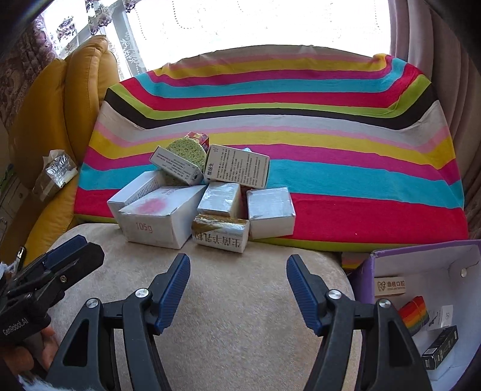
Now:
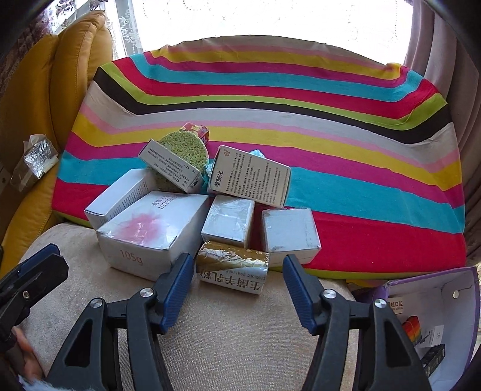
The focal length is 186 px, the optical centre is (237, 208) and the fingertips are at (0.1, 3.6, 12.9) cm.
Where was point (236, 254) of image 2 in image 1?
[222, 220]
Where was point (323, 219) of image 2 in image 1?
[307, 199]
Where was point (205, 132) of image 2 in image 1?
[205, 139]
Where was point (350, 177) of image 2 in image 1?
[335, 163]
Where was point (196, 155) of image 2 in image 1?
[196, 157]
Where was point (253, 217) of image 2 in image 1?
[240, 197]
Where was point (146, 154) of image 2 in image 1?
[155, 158]
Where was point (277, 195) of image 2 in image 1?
[258, 179]
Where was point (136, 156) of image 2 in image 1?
[147, 163]
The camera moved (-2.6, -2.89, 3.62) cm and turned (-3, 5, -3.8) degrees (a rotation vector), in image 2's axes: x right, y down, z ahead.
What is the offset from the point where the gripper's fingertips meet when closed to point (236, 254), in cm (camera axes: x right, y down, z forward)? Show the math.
Same point in image 1: (222, 220)
Lens distortion: small
Corrected for the turn = (222, 220) rotated by (3, -5, 3.8) degrees = (205, 209)
Disparity in y = 209 - 254 = -45 px
Pixels from centre = 209 - 208 = 1 px
Depth = (focal length × move down - pixels from centre × move ahead) / disparity = (186 × (-2.89) - 1 × 3.62) / (-45) = (-537.54 - 3.62) / (-45) = -541.16 / (-45) = 12.0 cm
Right of the camera = (x - centre x) × depth / focal length = (236 - 237) × 12.0 / 186 = -0.1 cm
Down from the camera = (y - centre y) × depth / focal length = (254 - 208) × 12.0 / 186 = 3.0 cm
From the fingertips = (right, down, depth) - fingertips = (-0.1, 3.0, 12.0) - (0.1, 3.6, 12.9) = (-0.2, -0.6, -0.9) cm
Would closing now pinch that exact spot? yes
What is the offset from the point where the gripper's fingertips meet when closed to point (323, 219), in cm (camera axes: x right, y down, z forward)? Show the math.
Same point in image 1: (307, 199)
Lens distortion: too large to triangulate
Depth by eye ≈ 18.2 cm
Right of the camera ≈ 9.2 cm
Down from the camera ≈ 1.2 cm
From the fingertips = (right, down, depth) - fingertips = (9.2, 1.2, 18.2) - (0.1, 3.6, 12.9) = (9.1, -2.4, 5.3) cm
Would closing now pinch that exact spot? no
